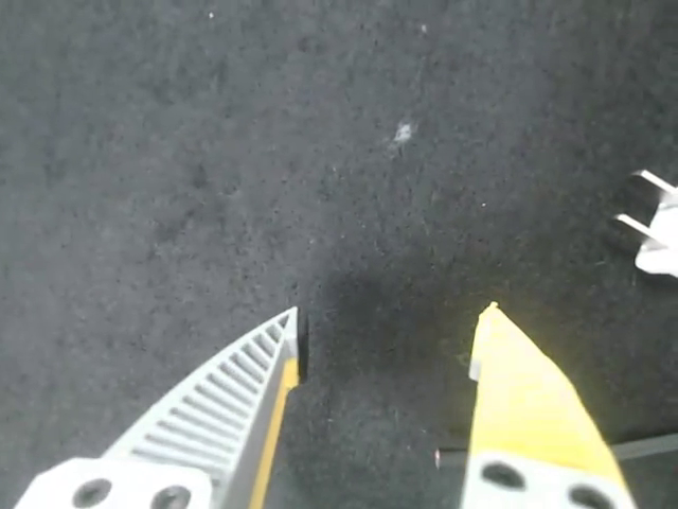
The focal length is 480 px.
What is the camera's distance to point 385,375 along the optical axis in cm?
13.9

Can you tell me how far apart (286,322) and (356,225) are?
1.36 inches

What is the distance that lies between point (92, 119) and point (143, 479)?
104 mm

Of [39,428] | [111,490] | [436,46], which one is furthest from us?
[39,428]

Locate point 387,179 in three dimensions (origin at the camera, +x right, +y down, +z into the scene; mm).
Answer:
(16, -19, 132)

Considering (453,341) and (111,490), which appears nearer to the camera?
(111,490)

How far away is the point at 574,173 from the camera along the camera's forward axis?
12.8cm

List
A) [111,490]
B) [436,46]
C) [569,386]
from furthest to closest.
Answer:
[436,46] > [569,386] > [111,490]

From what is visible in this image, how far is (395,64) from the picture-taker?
12.8 cm

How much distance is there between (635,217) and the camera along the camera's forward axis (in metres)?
0.129

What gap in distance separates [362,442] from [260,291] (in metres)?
0.054

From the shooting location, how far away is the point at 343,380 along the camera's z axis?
0.140 m

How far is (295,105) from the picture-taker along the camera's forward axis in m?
0.131

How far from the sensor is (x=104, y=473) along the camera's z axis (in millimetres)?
71

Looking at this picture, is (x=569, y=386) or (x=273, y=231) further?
(x=273, y=231)

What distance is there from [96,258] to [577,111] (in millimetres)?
139

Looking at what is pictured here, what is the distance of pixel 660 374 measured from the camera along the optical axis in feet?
0.439

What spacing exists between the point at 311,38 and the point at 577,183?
0.081m

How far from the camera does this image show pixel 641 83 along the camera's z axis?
124 millimetres

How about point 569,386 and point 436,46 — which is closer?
point 569,386

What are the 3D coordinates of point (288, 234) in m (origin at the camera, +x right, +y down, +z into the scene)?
(-0.011, -0.004, 0.136)

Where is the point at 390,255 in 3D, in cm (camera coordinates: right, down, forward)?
(1.8, 0.2, 13.5)

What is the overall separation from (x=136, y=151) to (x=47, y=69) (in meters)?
0.033
